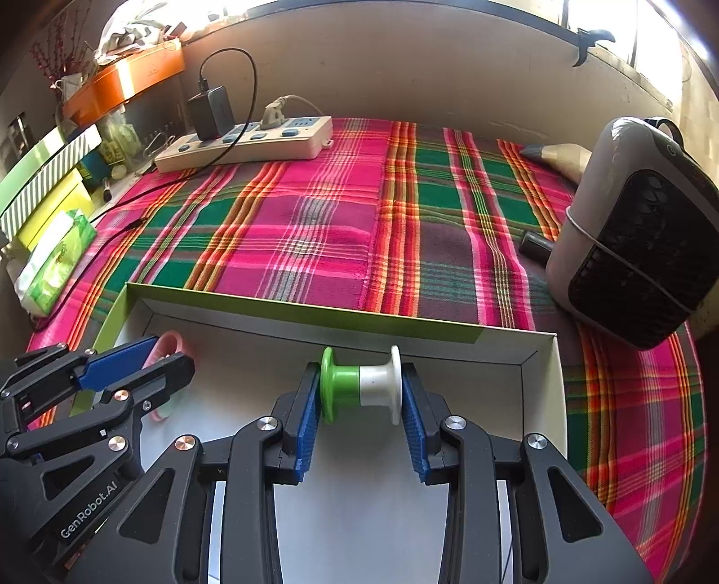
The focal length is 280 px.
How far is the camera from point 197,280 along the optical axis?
0.171 m

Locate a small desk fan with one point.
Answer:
[638,234]

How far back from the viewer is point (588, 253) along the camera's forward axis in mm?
106

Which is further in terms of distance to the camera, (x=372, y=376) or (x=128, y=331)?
(x=128, y=331)

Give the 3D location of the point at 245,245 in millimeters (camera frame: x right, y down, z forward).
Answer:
(-82, -41, 187)

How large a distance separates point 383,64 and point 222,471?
47.8cm

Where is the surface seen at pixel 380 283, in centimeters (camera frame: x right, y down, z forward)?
(1.4, -1.1, 16.5)

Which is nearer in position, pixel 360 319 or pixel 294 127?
pixel 360 319

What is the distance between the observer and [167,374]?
0.350 feet

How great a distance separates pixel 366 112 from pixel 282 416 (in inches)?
17.61

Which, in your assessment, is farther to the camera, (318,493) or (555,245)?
(555,245)

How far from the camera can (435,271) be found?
0.169 m

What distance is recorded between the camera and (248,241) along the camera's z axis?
19.0cm

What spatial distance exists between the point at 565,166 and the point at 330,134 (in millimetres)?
287

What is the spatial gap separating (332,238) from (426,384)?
0.115 m

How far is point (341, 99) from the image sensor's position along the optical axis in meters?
0.359

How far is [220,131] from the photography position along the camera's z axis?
26.6 cm

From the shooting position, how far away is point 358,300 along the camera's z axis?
0.158 meters
